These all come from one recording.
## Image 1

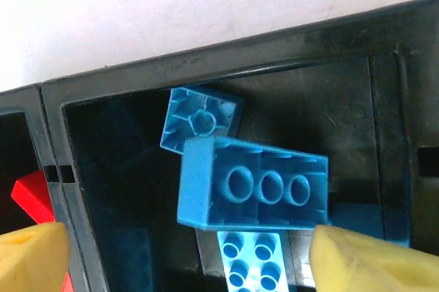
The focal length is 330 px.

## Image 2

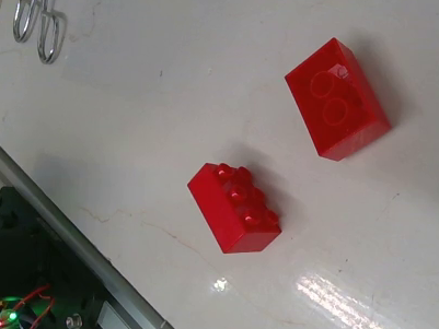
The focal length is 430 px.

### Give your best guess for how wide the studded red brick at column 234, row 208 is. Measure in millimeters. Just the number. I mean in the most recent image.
36

